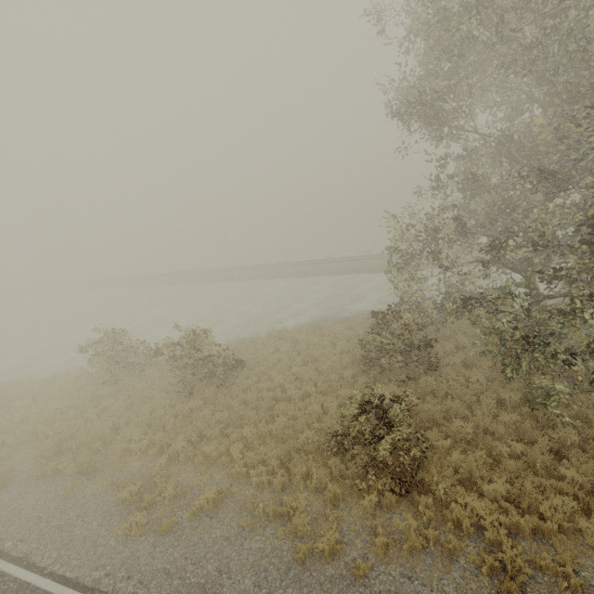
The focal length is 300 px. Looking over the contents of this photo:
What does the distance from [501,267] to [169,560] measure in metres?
12.1

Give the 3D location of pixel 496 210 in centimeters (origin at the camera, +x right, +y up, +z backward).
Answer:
(728, 318, -1087)

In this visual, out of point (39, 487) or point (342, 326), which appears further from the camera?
point (342, 326)

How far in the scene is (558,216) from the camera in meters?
9.74

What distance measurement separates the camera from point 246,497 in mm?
8406

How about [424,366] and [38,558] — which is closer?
[38,558]

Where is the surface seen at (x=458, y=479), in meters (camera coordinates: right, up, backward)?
(4.36, -4.91, -8.00)

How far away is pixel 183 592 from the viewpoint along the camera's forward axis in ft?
21.3

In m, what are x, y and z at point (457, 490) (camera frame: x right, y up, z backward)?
(4.06, -4.90, -7.53)

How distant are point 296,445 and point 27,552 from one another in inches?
299

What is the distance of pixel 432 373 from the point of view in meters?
12.3

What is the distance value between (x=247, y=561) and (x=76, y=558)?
4516mm

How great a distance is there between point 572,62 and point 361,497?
11981 mm

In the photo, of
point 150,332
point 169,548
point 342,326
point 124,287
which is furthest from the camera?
point 124,287

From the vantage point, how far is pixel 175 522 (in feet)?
26.4

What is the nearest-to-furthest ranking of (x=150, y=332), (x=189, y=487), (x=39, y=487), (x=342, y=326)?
1. (x=189, y=487)
2. (x=39, y=487)
3. (x=342, y=326)
4. (x=150, y=332)

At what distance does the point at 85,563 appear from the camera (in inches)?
290

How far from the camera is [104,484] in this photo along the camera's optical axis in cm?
966

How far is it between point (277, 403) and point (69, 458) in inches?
306

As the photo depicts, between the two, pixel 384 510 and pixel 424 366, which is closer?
pixel 384 510
